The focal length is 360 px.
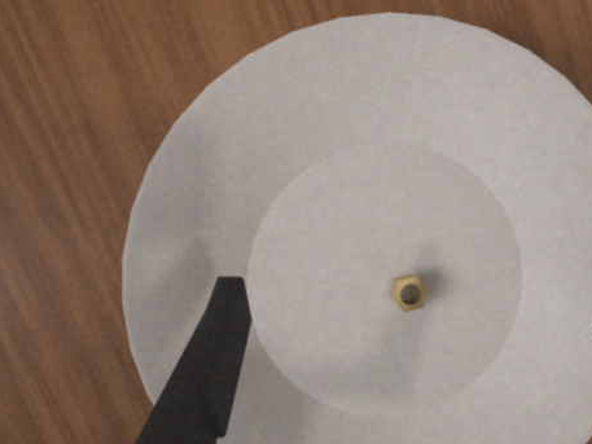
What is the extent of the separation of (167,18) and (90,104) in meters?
0.06

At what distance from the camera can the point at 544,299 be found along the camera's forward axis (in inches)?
6.73

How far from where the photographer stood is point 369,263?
0.18 metres

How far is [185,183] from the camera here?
6.64 inches

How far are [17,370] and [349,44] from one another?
0.745 ft

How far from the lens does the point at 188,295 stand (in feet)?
0.57

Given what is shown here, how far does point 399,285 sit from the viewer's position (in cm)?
17.0

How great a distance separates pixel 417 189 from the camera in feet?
0.58

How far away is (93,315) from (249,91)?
0.14 meters

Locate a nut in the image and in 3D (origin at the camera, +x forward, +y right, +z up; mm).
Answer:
(416, 299), at (173, 60, -39)

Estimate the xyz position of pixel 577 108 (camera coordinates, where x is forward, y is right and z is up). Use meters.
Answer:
(0.154, 0.127, 0.051)

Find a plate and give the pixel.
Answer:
(364, 206)

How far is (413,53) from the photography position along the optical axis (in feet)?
0.53

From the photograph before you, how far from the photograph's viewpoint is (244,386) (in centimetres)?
17.9

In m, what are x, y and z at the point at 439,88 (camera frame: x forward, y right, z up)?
(0.165, 0.067, 0.061)

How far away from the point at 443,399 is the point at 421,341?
3.4 cm
